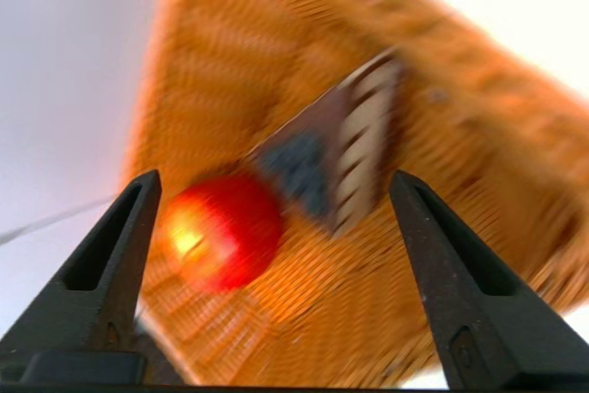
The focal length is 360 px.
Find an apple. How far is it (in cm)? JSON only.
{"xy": [221, 220], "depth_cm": 22.8}
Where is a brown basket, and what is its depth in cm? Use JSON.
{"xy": [320, 326], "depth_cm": 24.7}
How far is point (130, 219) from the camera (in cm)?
9.4
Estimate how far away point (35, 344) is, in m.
0.062
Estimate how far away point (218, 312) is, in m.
0.308
